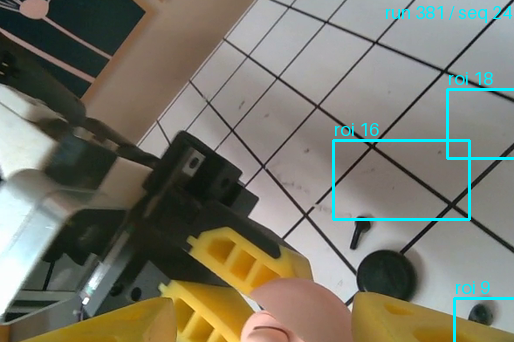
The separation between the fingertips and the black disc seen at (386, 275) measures 22.1 centimetres.
